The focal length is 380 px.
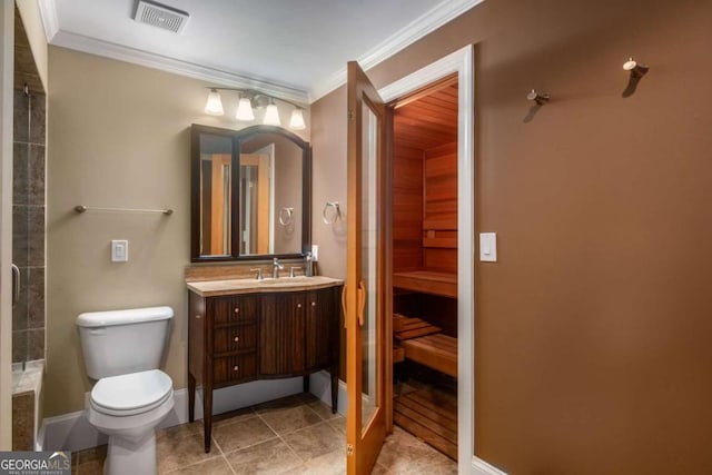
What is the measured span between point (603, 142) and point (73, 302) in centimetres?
275

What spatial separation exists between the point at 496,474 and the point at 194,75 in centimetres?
290

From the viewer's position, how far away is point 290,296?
2.45 metres

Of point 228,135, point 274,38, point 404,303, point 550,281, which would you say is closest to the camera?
point 550,281

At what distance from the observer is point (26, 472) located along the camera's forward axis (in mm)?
1306

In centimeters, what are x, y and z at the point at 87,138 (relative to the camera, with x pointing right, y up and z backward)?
(-158, 58, -225)

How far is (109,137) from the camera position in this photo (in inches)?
91.0

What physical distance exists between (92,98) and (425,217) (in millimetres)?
2778

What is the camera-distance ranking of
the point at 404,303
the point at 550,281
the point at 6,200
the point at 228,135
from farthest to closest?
the point at 404,303 → the point at 228,135 → the point at 550,281 → the point at 6,200

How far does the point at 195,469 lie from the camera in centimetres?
200

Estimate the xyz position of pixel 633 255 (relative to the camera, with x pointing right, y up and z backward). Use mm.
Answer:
(936, -60, -1284)

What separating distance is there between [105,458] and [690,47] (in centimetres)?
315

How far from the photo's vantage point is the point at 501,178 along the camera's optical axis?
1.69m

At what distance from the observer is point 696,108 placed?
45.2 inches

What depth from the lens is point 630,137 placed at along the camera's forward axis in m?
1.29

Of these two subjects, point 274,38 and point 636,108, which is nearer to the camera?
point 636,108

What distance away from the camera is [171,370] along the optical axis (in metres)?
2.52

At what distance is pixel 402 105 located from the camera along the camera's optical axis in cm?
230

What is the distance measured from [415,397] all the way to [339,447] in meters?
0.89

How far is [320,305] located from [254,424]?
2.92 ft

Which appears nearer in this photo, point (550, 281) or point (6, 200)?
point (6, 200)

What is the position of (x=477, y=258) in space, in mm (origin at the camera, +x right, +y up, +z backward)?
(570, -99, -1782)
